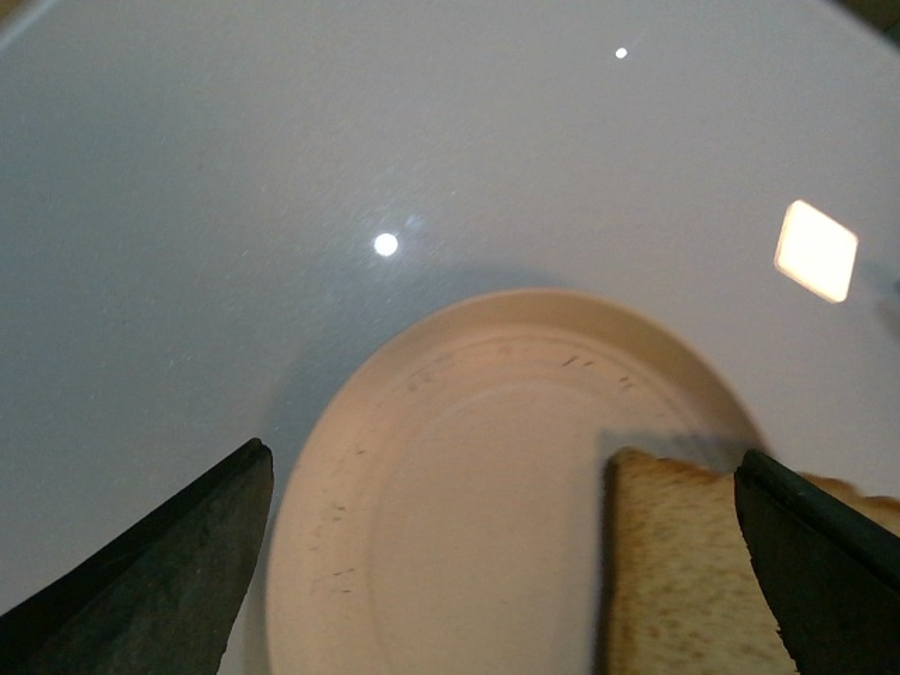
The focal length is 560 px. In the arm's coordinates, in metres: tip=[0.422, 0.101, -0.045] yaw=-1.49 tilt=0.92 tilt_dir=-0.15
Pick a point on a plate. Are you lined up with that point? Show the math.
Plate: pixel (436, 540)
Spot straight below the gripper: (364, 512)
Gap right in the picture ≈ 0.030 m
Gap up in the picture ≈ -0.009 m
Picture right, in the arm's axes = (cos(yaw), sin(yaw)) = (cos(-1.49), sin(-1.49)) = (0.081, -0.997)
Picture up, in the arm's axes = (-sin(yaw), cos(yaw)) = (0.997, 0.081)
Move = gap right × picture right + gap up × picture up = 0.030 × (0.081, -0.997) + (-0.009) × (0.997, 0.081) = (-0.007, -0.031) m
Target = tip + move = (0.422, 0.101) + (-0.007, -0.031) = (0.415, 0.070) m
Distance to move = √((-0.007)² + (-0.031)²) = 0.032 m
Lined up (within 0.02 m)? 0.032 ≥ 0.02, so no
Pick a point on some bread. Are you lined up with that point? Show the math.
Bread: pixel (689, 612)
Spot straight below the gripper: (364, 512)
Gap right in the picture ≈ 0.125 m
Gap up in the picture ≈ -0.034 m
Picture right, in the arm's axes = (cos(yaw), sin(yaw)) = (cos(-1.49), sin(-1.49)) = (0.081, -0.997)
Picture up, in the arm's axes = (-sin(yaw), cos(yaw)) = (0.997, 0.081)
Move = gap right × picture right + gap up × picture up = 0.125 × (0.081, -0.997) + (-0.034) × (0.997, 0.081) = (-0.024, -0.127) m
Target = tip + move = (0.422, 0.101) + (-0.024, -0.127) = (0.398, -0.026) m
Distance to move = √((-0.024)² + (-0.127)²) = 0.129 m
Lined up (within 0.02 m)? 0.129 ≥ 0.02, so no
